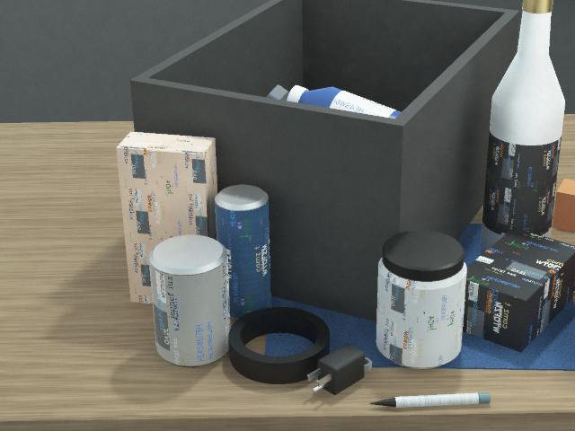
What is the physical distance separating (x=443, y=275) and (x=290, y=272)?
7.88 inches

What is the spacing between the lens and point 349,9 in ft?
4.56

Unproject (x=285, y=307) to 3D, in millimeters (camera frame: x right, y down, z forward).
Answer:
(-2, 93, 1078)

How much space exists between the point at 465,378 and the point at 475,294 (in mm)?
88

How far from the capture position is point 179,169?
3.455ft

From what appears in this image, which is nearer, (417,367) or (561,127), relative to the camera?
(417,367)

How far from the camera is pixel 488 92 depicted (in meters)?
1.25

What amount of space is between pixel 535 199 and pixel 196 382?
415 mm

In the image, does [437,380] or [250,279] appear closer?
[437,380]

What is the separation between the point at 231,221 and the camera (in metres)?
1.05

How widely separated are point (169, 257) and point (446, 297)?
259 millimetres

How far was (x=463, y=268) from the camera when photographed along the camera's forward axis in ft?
3.29

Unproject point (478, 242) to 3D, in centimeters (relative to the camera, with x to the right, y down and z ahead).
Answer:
(22.1, 3.2, 124.2)

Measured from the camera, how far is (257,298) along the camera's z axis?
108.9cm

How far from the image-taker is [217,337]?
1025mm

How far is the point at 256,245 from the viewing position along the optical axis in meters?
1.06

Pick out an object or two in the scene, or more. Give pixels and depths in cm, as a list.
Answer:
- jar [420,299]: 98.0 cm
- box [163,197]: 107.1 cm

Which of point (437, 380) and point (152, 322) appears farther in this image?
point (152, 322)
